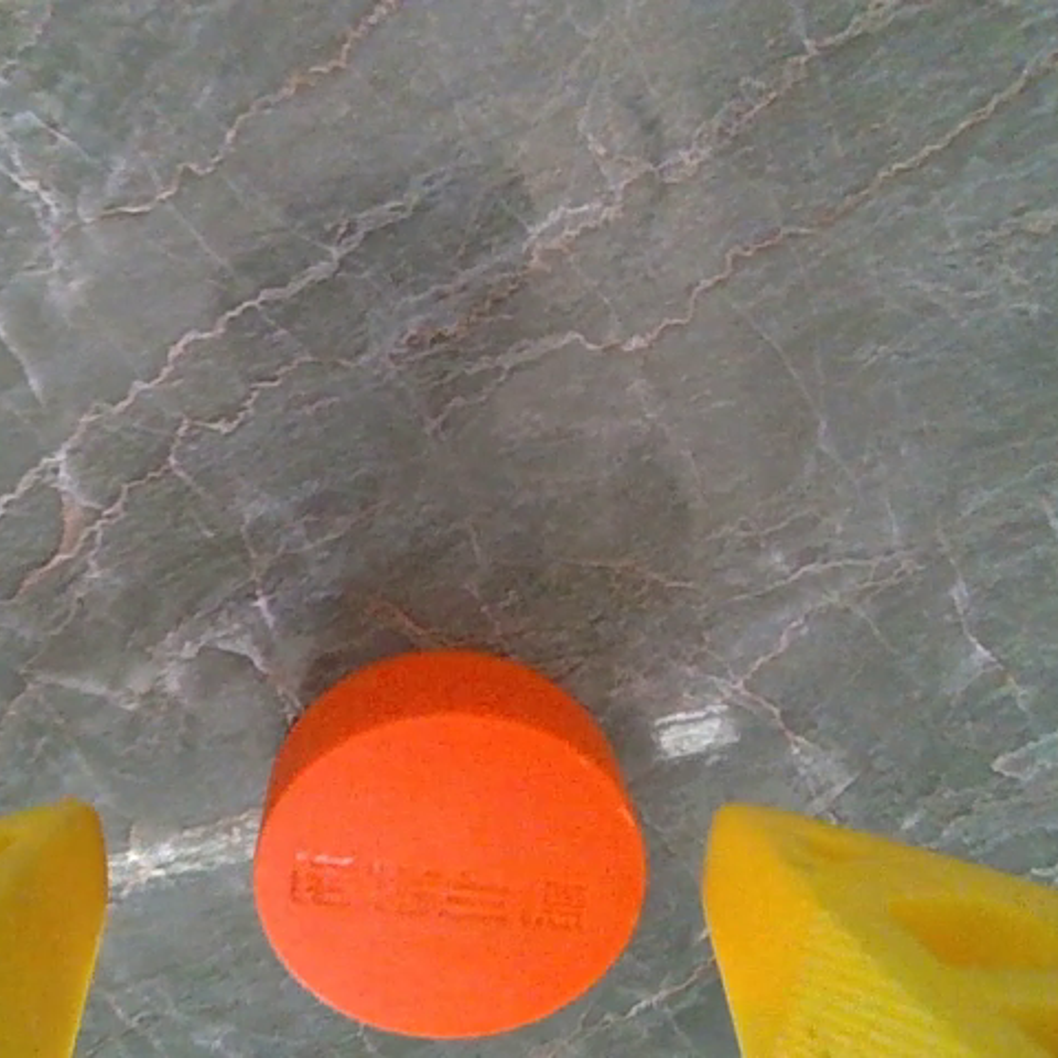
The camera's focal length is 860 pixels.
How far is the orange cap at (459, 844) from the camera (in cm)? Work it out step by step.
True span ≈ 5.0 cm
Edges: (256, 844), (644, 844)
Span in the image = 644 - 256 = 388 px
Depth = focal length × true span / span in the image = 860 × 5.0 / 388 = 11.1 cm
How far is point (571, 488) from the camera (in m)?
0.114
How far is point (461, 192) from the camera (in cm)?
10.3
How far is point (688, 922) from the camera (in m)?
0.133
